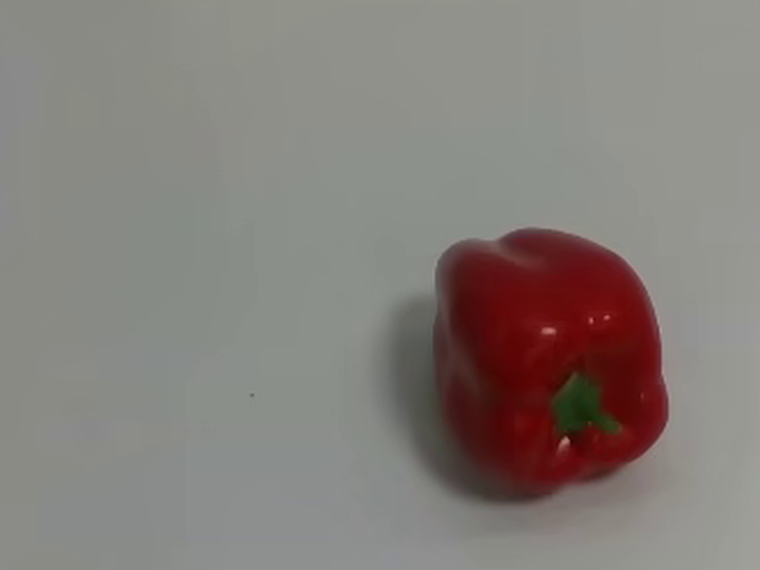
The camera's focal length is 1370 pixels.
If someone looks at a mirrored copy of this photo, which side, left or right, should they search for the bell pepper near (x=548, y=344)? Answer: left
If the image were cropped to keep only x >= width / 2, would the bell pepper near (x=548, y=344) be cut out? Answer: no
